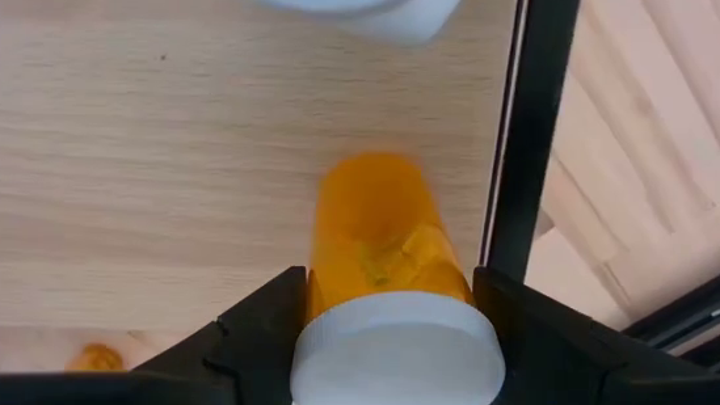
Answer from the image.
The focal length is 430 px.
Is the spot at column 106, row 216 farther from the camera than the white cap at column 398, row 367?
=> yes
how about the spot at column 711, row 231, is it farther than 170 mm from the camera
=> yes
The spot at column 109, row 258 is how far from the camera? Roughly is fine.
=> Looks like 159 mm.
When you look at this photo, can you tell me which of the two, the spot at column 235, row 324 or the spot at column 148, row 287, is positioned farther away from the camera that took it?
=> The spot at column 148, row 287 lies farther out.
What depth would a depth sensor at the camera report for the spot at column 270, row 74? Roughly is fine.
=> About 132 mm from the camera.
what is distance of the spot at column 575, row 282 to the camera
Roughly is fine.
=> Roughly 326 mm.
